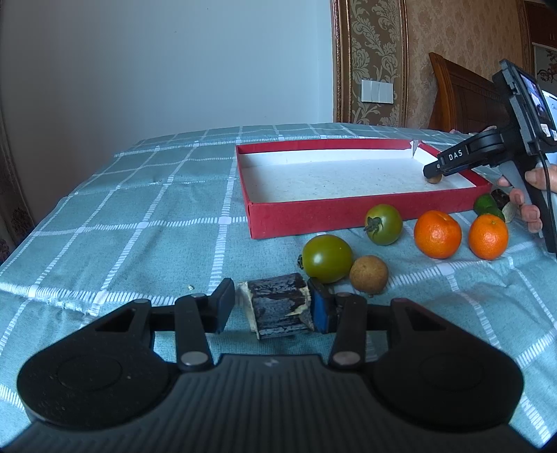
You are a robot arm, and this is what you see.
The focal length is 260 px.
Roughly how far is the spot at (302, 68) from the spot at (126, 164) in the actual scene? Best guess: 714 millimetres.
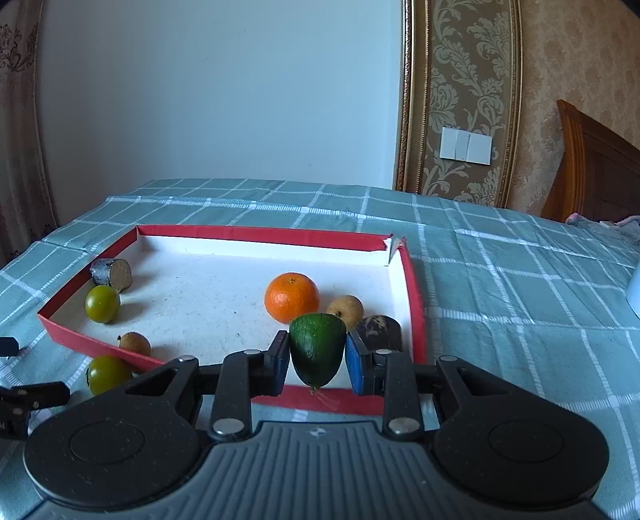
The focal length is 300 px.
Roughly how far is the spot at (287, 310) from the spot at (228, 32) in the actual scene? Best guess: 834 millimetres.
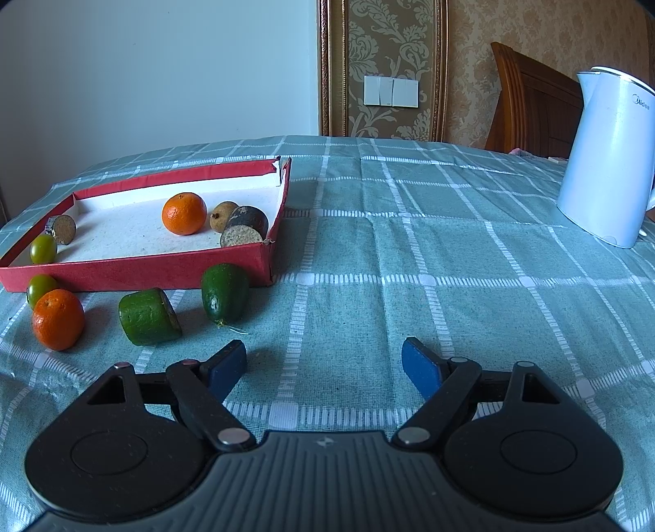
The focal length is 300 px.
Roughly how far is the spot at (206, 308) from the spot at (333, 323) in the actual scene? Best guess: 77 millimetres.
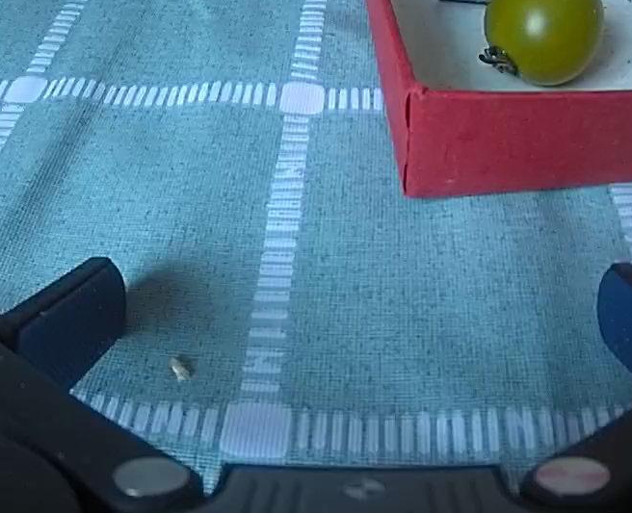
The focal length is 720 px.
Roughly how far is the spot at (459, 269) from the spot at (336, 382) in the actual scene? Best guess: 41 millimetres.
